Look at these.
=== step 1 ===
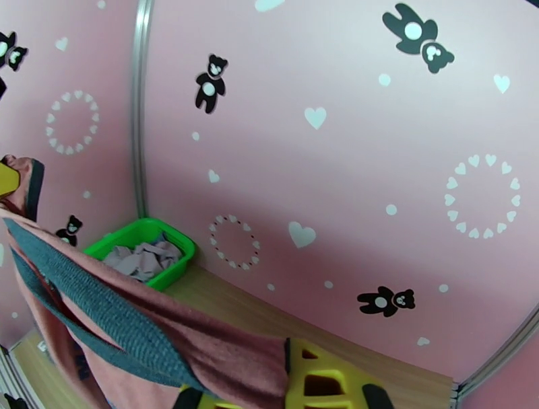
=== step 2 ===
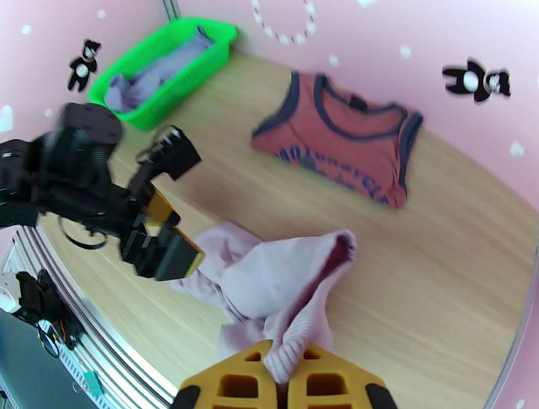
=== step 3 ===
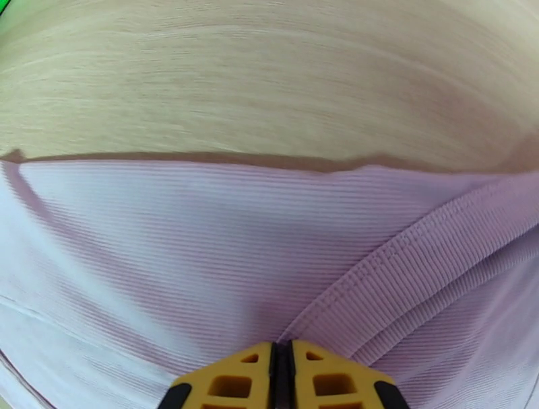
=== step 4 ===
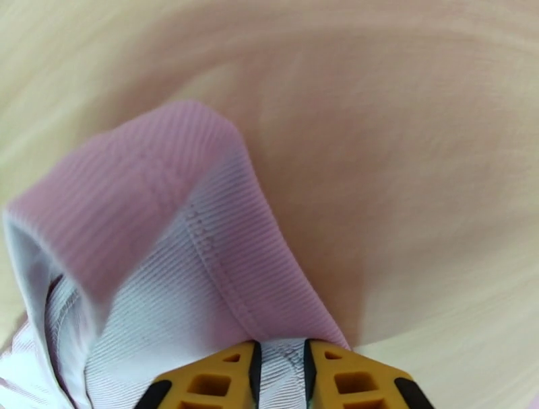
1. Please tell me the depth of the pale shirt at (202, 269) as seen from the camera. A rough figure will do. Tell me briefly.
I'd say 8 cm.
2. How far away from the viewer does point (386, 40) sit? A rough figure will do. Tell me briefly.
The depth is 6 cm.
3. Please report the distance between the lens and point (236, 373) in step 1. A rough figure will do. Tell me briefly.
I'd estimate 7 cm.
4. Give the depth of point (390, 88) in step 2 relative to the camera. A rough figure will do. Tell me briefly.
Approximately 52 cm.
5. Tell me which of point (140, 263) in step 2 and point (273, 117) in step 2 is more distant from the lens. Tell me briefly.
Probably point (273, 117) in step 2.
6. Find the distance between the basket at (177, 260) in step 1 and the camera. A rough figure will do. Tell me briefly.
78 cm.
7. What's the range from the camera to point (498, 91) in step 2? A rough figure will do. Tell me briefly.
I'd say 35 cm.
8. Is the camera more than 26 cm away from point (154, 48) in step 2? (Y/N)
Y.
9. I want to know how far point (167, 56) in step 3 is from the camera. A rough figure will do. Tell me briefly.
10 cm or so.
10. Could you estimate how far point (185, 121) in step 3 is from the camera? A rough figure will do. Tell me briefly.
Approximately 10 cm.
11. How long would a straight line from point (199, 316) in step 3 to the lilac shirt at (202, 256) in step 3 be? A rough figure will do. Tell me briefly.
That's roughly 2 cm.
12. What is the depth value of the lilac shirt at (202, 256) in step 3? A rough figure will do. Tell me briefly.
The lilac shirt at (202, 256) in step 3 sits about 9 cm away.
